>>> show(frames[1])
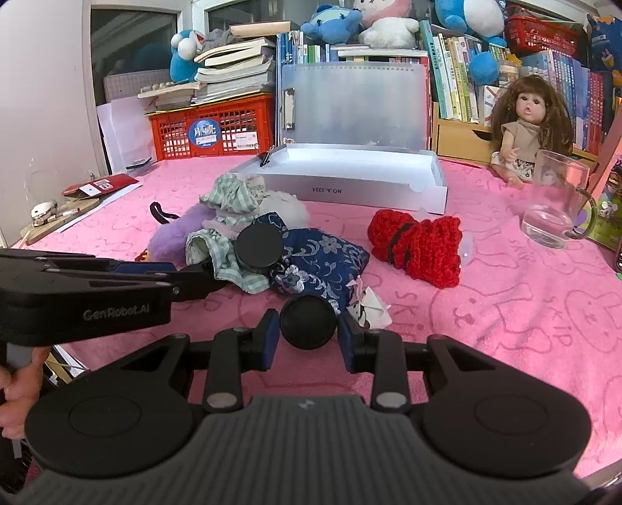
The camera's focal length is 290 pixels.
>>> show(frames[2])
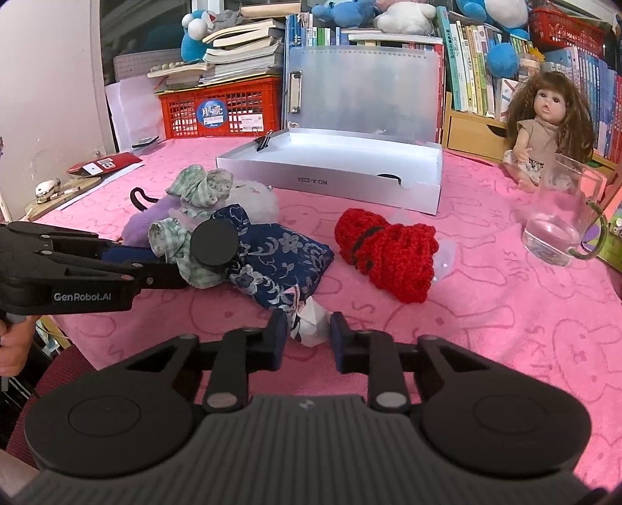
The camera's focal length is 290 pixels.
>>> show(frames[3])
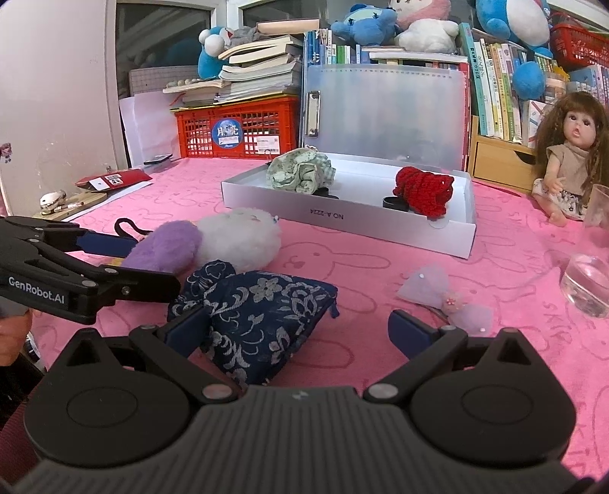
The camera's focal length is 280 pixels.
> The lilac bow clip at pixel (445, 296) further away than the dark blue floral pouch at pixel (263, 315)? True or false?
true
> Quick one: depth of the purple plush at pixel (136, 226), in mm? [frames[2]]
215
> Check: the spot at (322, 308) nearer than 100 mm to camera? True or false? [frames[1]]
false
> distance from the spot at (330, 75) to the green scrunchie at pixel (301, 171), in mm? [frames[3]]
302
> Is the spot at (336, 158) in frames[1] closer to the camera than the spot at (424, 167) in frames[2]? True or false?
false
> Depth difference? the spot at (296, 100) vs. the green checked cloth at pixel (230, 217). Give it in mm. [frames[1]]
377
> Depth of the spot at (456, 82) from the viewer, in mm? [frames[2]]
490
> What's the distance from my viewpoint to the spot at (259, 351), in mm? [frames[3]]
111
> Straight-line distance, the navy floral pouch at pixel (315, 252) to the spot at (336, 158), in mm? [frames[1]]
392
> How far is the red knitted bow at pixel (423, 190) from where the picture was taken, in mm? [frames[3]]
296
